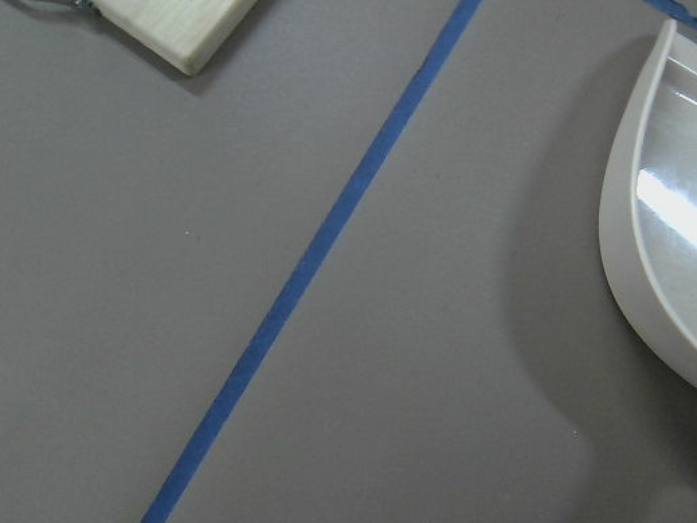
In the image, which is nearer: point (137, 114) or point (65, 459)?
point (65, 459)

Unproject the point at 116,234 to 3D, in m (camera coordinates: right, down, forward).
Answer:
(-0.114, -0.013, 0.305)

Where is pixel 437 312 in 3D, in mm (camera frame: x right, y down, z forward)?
(43, 25, 304)

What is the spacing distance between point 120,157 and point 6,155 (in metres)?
0.057

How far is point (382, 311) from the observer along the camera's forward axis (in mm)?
303

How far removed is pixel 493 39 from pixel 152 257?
20.6cm

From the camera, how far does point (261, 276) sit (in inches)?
11.96

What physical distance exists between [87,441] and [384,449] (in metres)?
0.139

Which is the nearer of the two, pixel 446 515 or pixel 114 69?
pixel 446 515

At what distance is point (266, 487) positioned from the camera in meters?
0.287

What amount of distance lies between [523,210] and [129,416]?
0.706 feet

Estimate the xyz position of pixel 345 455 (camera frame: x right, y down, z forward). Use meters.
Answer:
(-0.001, 0.091, 0.291)

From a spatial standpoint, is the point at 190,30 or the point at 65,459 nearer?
the point at 65,459

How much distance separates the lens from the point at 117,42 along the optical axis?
1.054ft

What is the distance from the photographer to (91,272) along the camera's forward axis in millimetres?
301

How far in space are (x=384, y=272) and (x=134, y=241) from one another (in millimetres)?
123

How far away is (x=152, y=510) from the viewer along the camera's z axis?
283mm

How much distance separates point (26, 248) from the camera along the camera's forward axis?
0.990ft

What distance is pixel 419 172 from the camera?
1.035 feet

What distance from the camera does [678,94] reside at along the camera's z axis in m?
0.324

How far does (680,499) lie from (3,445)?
319 mm
